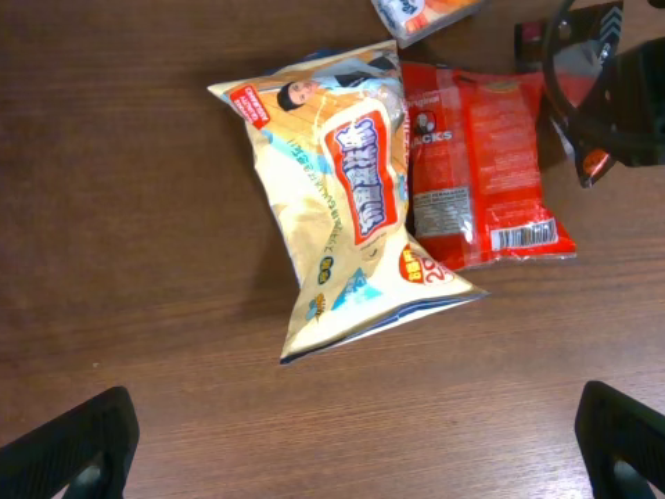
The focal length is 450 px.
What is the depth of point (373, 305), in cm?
26.7
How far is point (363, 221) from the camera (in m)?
0.281
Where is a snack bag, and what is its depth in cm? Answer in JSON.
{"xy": [320, 110], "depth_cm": 28.4}
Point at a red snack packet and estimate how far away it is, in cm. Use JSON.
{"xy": [486, 222], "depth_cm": 30.0}
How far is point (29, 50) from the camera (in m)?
0.320
